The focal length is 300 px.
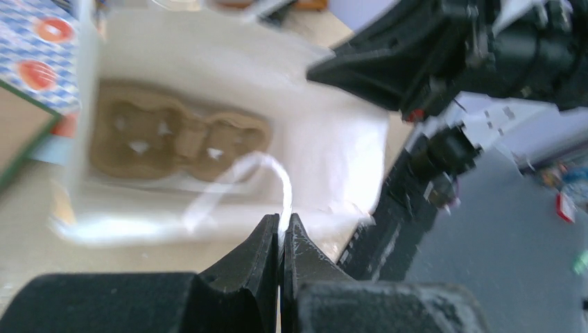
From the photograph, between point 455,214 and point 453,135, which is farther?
point 455,214

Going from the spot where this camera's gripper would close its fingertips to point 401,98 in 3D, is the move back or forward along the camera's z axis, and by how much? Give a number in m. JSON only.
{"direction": "forward", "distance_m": 0.075}

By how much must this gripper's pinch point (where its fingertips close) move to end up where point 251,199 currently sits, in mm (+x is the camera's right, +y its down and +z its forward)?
(-51, 13, 225)

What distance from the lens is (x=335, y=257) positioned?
488mm

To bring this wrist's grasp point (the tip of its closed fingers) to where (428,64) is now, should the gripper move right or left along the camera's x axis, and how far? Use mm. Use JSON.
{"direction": "right", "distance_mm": 87}

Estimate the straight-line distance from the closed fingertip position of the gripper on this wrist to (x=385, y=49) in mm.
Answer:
127

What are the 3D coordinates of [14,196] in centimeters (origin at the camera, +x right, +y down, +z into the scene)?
(-35.0, 3.4, 36.3)

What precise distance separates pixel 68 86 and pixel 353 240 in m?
0.486

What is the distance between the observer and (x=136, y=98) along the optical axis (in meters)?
0.288

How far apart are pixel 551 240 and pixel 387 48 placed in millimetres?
787

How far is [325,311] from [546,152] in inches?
36.48

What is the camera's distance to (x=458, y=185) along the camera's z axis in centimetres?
65.6

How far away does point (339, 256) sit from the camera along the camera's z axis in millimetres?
494

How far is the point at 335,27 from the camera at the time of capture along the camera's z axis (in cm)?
74.4

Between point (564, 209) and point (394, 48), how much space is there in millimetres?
863

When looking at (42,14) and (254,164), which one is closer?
(254,164)

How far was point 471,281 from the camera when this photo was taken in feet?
1.845

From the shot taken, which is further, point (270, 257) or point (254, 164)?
point (254, 164)

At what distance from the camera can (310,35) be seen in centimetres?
69.6

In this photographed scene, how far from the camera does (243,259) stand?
0.086 metres

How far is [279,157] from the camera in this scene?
33.5 cm

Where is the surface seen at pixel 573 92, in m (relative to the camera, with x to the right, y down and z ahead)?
(0.166, -0.047, 0.179)

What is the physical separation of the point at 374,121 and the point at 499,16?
0.394ft

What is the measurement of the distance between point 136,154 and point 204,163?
70 millimetres

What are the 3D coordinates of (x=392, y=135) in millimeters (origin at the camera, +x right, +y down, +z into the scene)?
(207, -74, 655)

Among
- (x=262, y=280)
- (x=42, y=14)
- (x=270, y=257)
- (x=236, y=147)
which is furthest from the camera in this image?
(x=42, y=14)

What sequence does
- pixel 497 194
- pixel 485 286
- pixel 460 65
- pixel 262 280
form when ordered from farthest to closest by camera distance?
pixel 497 194 → pixel 485 286 → pixel 460 65 → pixel 262 280
